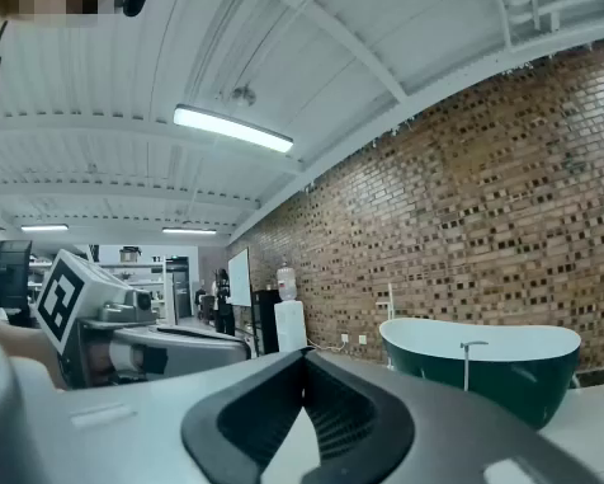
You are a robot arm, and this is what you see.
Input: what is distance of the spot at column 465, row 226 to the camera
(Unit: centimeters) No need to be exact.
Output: 119
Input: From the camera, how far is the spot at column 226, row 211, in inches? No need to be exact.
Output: 168
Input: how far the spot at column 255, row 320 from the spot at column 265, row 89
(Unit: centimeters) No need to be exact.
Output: 293
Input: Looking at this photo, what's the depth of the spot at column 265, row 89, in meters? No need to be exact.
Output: 1.62
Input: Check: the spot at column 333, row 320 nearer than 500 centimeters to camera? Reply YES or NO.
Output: YES.
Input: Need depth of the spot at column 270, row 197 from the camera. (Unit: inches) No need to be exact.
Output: 140
